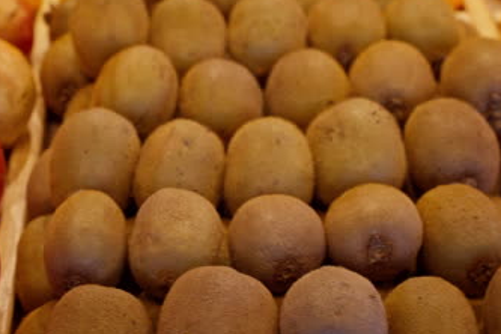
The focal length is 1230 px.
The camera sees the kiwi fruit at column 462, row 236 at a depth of 0.631 meters.
